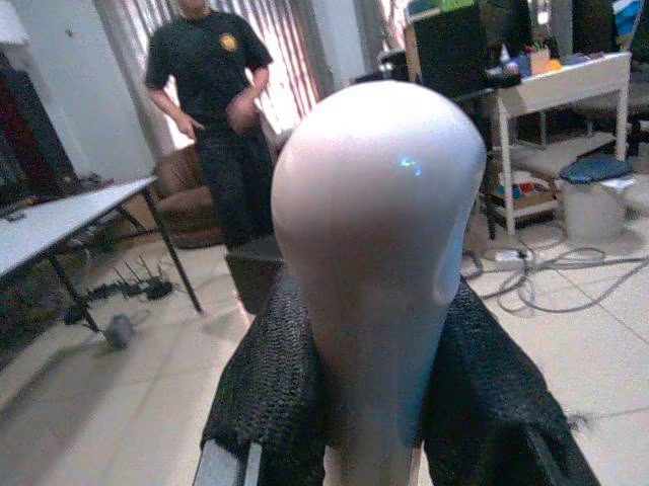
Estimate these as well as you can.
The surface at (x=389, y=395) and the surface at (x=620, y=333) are 131 cm apart.
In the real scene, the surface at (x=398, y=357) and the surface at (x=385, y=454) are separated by 3 cm, point to point.
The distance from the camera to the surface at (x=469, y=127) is 7 cm.
